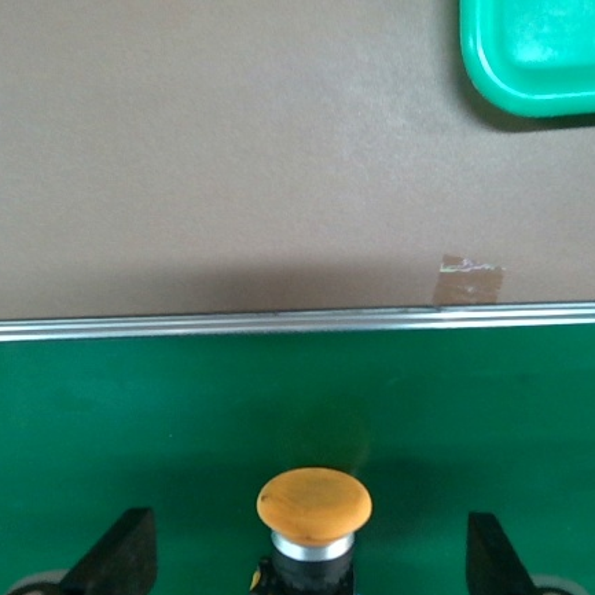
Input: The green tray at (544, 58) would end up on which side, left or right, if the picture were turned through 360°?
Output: right
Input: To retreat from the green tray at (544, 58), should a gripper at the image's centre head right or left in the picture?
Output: left
